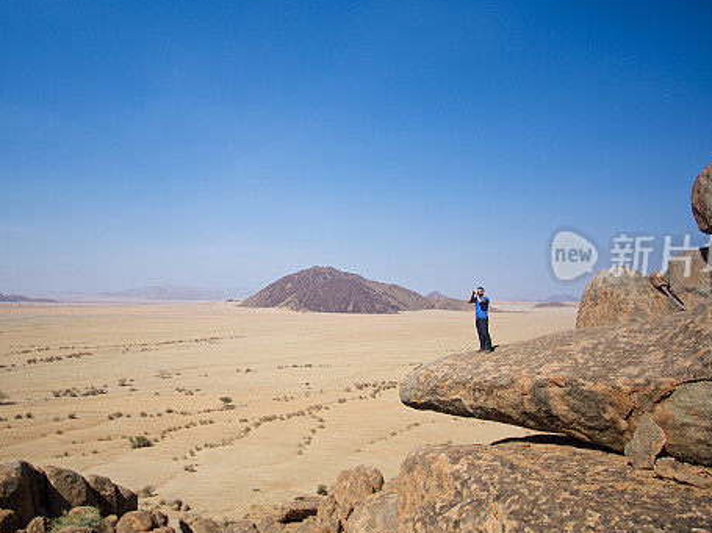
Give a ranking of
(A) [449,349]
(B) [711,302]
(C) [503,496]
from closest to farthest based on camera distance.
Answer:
(C) [503,496]
(B) [711,302]
(A) [449,349]

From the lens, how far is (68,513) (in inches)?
304

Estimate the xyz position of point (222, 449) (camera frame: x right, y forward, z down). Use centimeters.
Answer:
(-452, 1615, 607)

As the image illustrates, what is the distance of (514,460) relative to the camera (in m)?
6.58

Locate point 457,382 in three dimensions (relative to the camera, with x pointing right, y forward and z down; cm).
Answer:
(141, 791, 174)

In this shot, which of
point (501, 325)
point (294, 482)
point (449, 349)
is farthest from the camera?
point (501, 325)

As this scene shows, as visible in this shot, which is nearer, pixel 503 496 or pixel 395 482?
pixel 503 496

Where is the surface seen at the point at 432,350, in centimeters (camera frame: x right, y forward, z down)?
(634, 4785, 778)

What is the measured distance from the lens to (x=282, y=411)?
2259 centimetres

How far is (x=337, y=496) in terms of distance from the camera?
363 inches

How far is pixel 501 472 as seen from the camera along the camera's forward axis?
6140mm

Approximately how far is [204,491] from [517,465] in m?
8.81

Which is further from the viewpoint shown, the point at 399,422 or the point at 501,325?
the point at 501,325

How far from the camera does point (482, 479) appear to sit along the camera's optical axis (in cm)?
607

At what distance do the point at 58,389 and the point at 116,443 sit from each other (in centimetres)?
1186

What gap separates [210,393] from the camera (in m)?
26.6

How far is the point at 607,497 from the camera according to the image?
5464 mm

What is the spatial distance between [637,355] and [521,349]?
1.69 meters

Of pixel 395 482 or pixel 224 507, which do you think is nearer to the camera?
pixel 395 482

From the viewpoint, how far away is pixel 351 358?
143 feet

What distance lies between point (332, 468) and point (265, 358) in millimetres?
29005

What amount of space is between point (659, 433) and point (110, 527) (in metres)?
7.85

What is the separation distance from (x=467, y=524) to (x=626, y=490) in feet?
5.26
